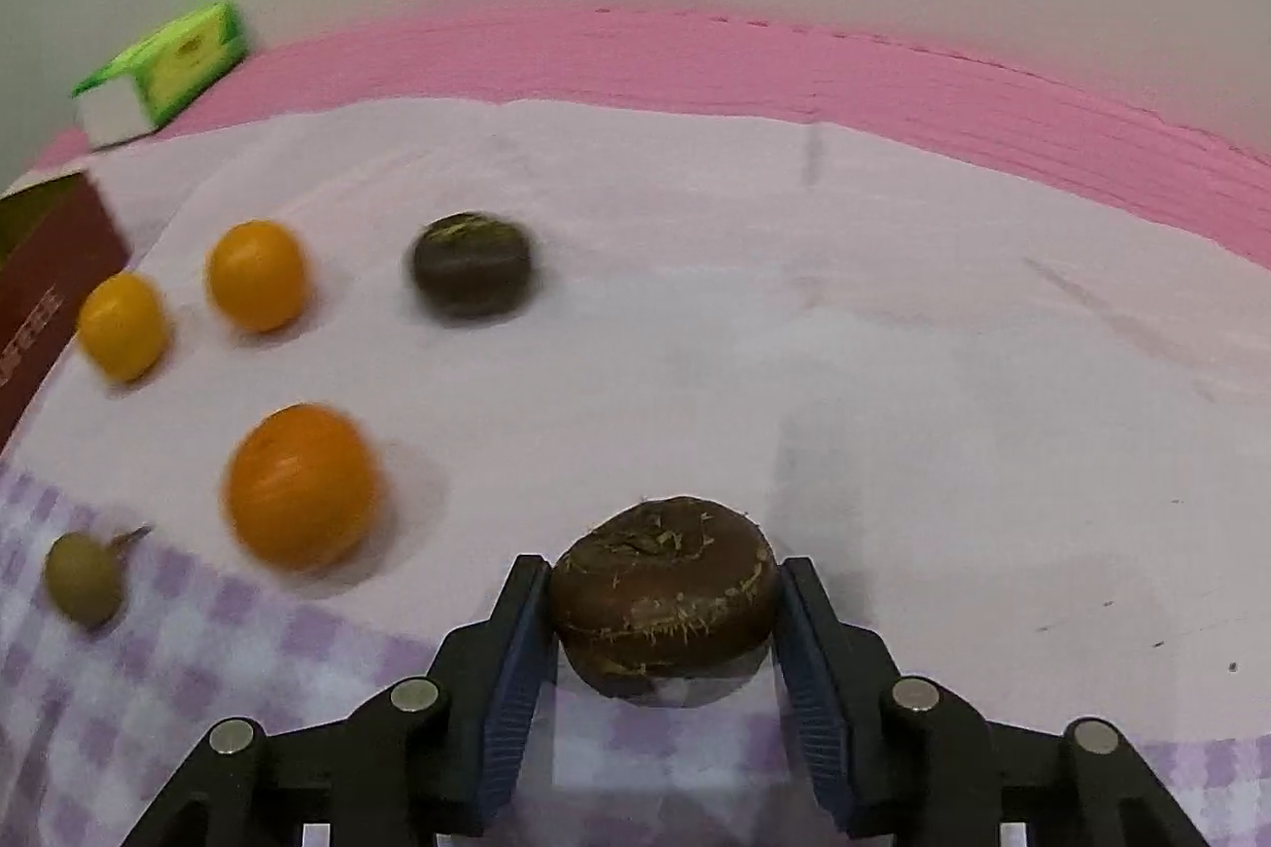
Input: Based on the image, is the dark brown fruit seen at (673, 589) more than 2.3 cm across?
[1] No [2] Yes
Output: 2
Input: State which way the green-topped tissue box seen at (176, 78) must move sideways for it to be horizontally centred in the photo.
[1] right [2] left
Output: 1
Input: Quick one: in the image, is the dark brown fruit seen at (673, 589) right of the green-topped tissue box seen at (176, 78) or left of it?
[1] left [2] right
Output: 2
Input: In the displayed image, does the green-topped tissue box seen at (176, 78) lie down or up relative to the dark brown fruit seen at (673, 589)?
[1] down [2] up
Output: 2
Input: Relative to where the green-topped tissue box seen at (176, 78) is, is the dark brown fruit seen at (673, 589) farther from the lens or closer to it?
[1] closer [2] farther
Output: 1
